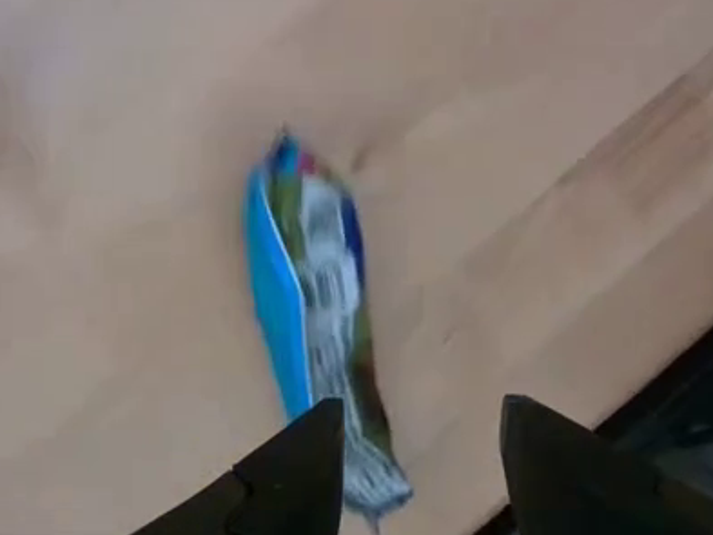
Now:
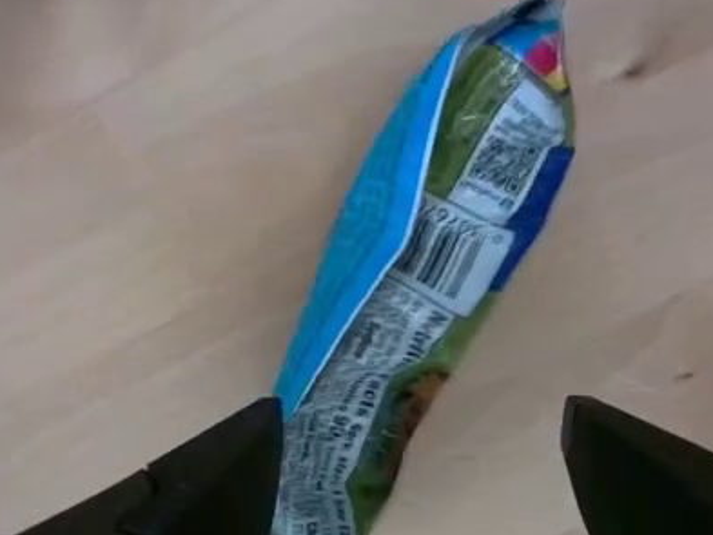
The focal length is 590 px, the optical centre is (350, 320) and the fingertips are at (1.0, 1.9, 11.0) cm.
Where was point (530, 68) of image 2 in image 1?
[304, 170]
